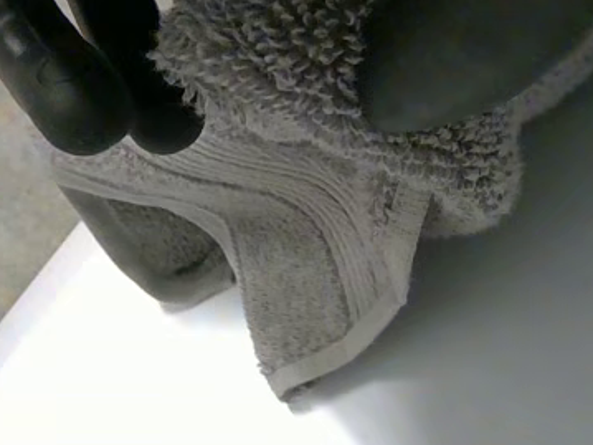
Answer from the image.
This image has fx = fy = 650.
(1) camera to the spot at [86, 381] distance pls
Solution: 439 millimetres
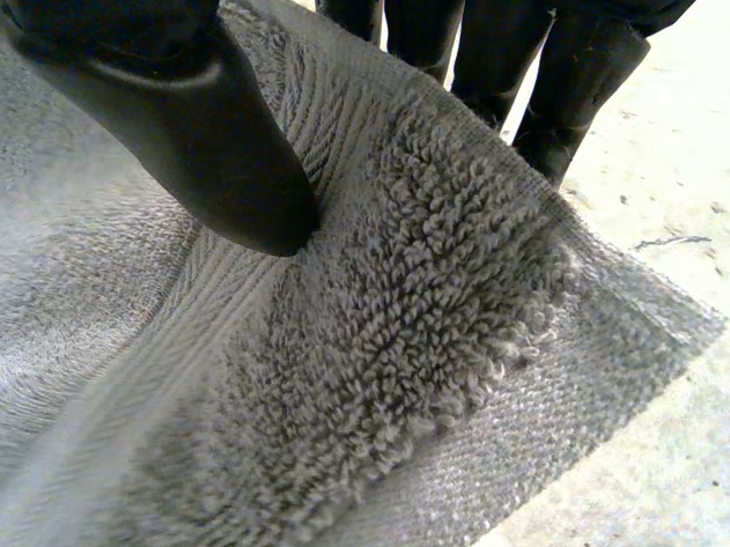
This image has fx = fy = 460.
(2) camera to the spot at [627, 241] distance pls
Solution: 611 millimetres
